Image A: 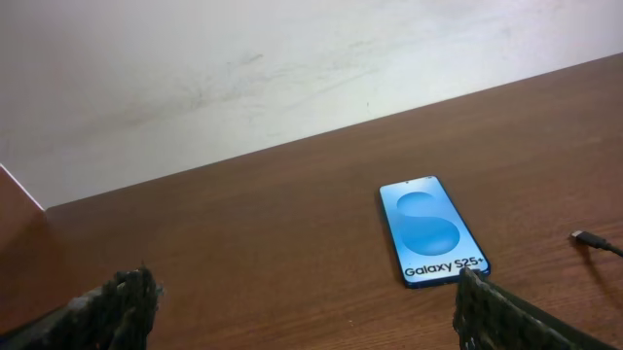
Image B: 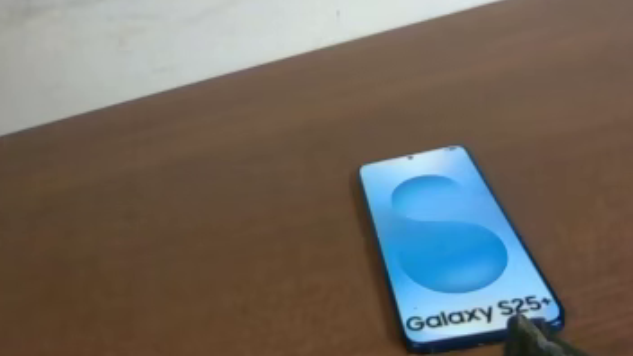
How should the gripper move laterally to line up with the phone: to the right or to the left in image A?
right
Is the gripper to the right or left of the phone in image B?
left
